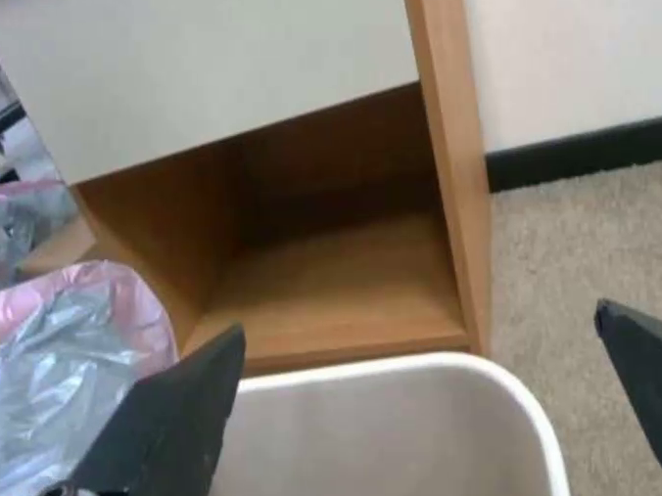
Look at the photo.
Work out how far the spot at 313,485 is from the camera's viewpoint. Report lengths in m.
0.266 m

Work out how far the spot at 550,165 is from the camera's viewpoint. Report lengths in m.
0.737 m

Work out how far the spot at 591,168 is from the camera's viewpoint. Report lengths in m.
0.721 m

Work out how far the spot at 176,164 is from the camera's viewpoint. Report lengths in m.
0.681 m

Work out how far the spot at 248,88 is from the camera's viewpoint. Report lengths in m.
0.428 m

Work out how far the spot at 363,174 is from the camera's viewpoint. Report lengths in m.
0.794 m

